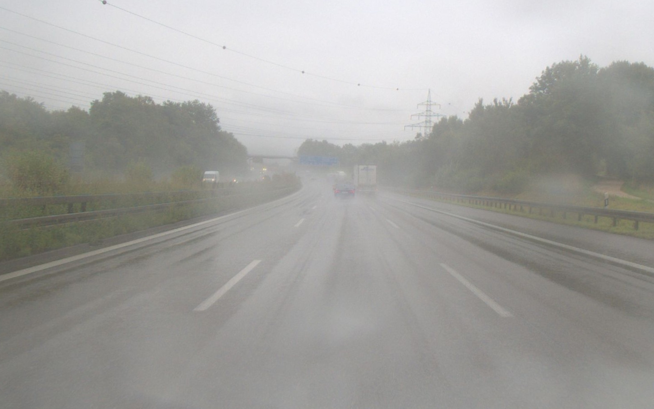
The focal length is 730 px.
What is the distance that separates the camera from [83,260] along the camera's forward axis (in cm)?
1492

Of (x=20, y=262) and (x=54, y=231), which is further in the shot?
(x=54, y=231)

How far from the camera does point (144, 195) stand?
80.6 feet

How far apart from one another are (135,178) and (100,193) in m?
3.71

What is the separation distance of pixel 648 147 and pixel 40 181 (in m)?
59.4

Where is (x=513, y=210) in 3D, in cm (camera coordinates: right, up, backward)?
(1033, -34, -3966)

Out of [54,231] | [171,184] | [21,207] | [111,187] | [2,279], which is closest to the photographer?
[2,279]

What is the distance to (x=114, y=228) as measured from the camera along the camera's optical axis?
2038 cm

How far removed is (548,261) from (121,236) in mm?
23650

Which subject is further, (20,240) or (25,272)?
(20,240)

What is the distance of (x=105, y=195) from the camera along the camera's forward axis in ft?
68.7

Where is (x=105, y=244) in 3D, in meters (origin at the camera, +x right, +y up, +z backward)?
(-5.62, -0.97, -18.86)

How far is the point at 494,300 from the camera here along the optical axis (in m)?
9.89

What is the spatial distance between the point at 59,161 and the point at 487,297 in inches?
625

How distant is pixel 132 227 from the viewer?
2169 cm

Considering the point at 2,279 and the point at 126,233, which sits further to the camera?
the point at 126,233

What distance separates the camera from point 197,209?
3167 centimetres

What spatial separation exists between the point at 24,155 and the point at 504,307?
16.2m

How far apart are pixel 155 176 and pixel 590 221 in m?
18.6

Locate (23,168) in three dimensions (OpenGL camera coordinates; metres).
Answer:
(-8.35, 0.94, -20.55)

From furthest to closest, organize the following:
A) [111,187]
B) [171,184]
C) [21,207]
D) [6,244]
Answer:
[171,184] > [111,187] > [21,207] > [6,244]

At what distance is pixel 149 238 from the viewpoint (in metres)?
20.0

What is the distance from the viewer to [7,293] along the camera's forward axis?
14247mm
